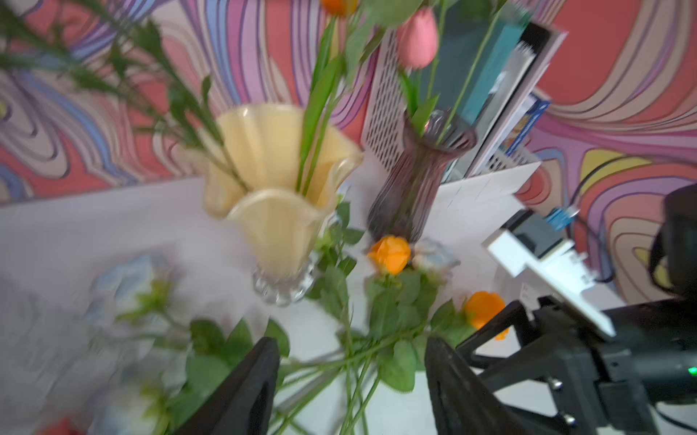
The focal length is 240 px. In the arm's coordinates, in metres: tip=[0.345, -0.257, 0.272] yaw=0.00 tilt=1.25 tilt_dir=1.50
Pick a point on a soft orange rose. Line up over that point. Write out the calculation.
Soft orange rose: pixel (390, 252)
Spot straight below the gripper: (309, 426)
Offset right in the image ≈ 0.102 m
Offset up in the image ≈ 0.193 m
Image right, in the arm's axes = (cos(yaw), sin(yaw)) = (cos(0.00), sin(0.00)) = (1.000, 0.000)
Image up, in the arm's axes = (-sin(yaw), cos(yaw)) = (0.000, 1.000)
Move = offset right · image right + offset up · image up = 0.102 · (1.000, 0.000) + 0.193 · (0.000, 1.000) = (0.102, 0.193) m
Goal = tip + move = (0.345, -0.257) + (0.102, 0.193) = (0.447, -0.064) m
Distance to move = √(0.102² + 0.193²) = 0.218 m
Lined up before the move (within 0.02 m)? 0.218 ≥ 0.02, so no
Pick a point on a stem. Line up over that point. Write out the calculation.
Stem: pixel (453, 111)
Spot straight below the gripper: (309, 426)
Offset right in the image ≈ 0.147 m
Offset up in the image ≈ 0.289 m
Image right, in the arm's axes = (cos(yaw), sin(yaw)) = (cos(0.00), sin(0.00)) = (1.000, 0.000)
Image up, in the arm's axes = (-sin(yaw), cos(yaw)) = (0.000, 1.000)
Move = offset right · image right + offset up · image up = 0.147 · (1.000, 0.000) + 0.289 · (0.000, 1.000) = (0.147, 0.289) m
Goal = tip + move = (0.345, -0.257) + (0.147, 0.289) = (0.492, 0.032) m
Distance to move = √(0.147² + 0.289²) = 0.324 m
Lined up before the move (within 0.02 m)? 0.324 ≥ 0.02, so no
